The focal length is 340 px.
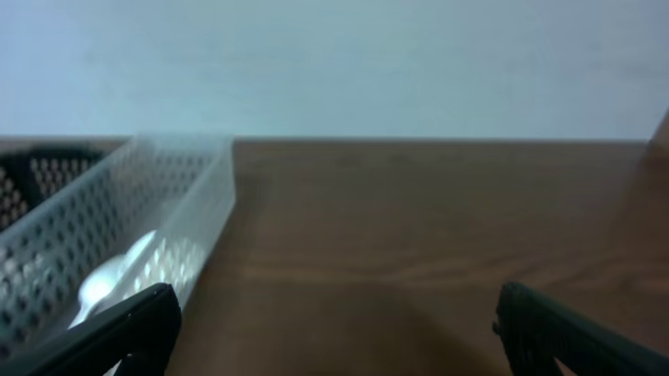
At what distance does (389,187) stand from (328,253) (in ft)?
0.519

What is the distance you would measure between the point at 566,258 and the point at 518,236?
48mm

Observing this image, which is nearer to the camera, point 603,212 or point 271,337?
point 271,337

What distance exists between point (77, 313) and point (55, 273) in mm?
40

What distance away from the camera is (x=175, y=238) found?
272mm

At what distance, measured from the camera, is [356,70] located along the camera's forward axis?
0.558 m

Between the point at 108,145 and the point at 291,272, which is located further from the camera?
the point at 108,145

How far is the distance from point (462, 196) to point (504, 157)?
16.1 centimetres

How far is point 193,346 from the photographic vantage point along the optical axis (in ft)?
0.879

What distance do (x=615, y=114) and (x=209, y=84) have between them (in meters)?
0.702

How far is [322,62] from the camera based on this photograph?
1.807 ft

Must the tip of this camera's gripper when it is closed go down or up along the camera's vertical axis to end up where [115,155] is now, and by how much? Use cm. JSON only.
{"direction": "up", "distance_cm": 6.9}

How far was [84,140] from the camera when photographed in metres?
0.623

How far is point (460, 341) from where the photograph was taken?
26.8 centimetres

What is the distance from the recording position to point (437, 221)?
1.319ft

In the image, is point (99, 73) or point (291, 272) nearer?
point (291, 272)

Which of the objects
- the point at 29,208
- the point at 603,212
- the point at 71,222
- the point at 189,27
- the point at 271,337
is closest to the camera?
the point at 271,337

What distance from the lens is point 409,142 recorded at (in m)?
0.606

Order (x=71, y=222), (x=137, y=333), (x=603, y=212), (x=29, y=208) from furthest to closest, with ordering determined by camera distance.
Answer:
1. (x=603, y=212)
2. (x=29, y=208)
3. (x=71, y=222)
4. (x=137, y=333)

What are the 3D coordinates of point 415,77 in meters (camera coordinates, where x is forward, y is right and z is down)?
(0.564, 0.140, -0.181)

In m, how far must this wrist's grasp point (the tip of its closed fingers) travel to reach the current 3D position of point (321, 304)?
0.218

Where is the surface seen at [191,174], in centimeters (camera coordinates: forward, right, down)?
(41.5, -17.1, -1.4)

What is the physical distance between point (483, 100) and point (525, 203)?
0.735 feet

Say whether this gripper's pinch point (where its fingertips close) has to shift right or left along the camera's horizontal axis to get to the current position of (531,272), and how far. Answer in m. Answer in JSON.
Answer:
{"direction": "right", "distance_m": 0.196}

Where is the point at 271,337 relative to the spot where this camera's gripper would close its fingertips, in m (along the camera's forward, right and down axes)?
(0.178, -0.048, 0.088)

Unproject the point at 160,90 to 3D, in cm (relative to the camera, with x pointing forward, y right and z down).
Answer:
(57.9, -29.4, -16.5)

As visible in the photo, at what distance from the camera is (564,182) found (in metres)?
0.479
